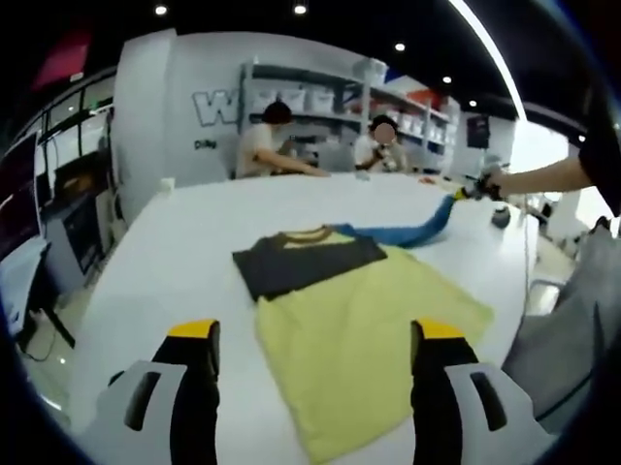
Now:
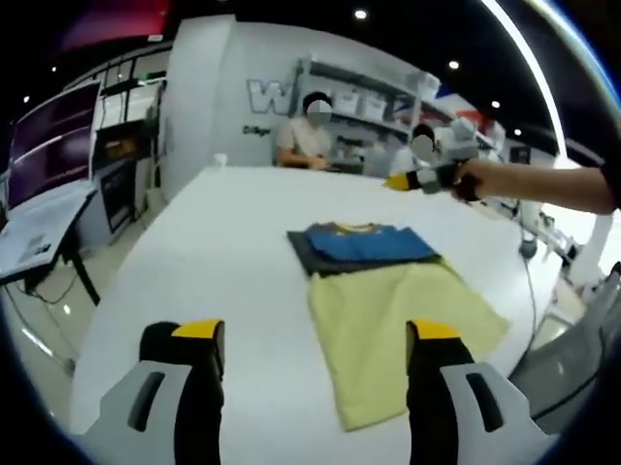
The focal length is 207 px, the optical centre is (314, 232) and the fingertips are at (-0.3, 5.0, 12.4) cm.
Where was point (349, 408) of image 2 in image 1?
[313, 442]
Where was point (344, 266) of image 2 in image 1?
[294, 283]
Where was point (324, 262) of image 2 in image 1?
[271, 281]
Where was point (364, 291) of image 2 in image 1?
[318, 306]
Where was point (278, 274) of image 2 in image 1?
[226, 304]
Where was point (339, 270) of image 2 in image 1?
[287, 289]
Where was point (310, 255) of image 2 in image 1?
[256, 276]
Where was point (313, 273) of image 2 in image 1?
[259, 298]
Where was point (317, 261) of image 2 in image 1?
[263, 282]
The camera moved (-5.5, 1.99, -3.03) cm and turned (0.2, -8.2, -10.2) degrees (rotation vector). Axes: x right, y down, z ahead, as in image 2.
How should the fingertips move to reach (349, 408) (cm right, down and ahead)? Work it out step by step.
In image 1: (313, 442)
Lens distortion: too large to triangulate
Estimated depth ≈ 15.3 cm
Right of the camera ≈ 3.6 cm
Down from the camera ≈ 18.2 cm
From the fingertips = (right, down, depth) - fingertips = (3.6, 18.2, 15.3) - (-0.3, 5.0, 12.4) = (3.9, 13.2, 2.9) cm
Is that point where the fingertips would close? no
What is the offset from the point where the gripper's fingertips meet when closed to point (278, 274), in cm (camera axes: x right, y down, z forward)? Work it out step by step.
In image 1: (226, 304)
Lens distortion: too large to triangulate
Estimated depth ≈ 33.5 cm
Right of the camera ≈ -5.9 cm
Down from the camera ≈ 7.0 cm
From the fingertips = (right, down, depth) - fingertips = (-5.9, 7.0, 33.5) - (-0.3, 5.0, 12.4) = (-5.6, 2.0, 21.1) cm
Is that point where the fingertips would close? no
